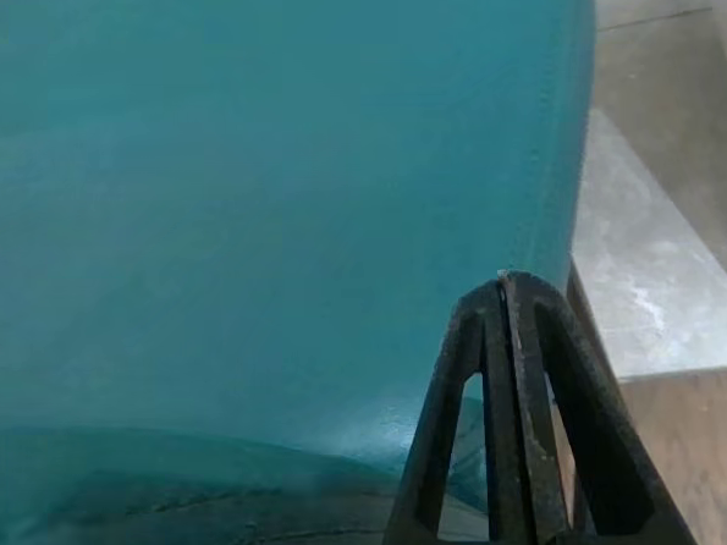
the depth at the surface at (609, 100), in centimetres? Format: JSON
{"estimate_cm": 109.6}

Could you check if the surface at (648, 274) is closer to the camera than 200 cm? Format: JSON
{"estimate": true}

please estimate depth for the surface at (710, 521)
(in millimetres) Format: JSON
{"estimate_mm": 736}

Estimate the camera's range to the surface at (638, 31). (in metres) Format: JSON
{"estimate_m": 1.158}

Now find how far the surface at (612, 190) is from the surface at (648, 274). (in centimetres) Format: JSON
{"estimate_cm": 14.4}

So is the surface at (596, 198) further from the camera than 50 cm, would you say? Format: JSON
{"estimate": true}

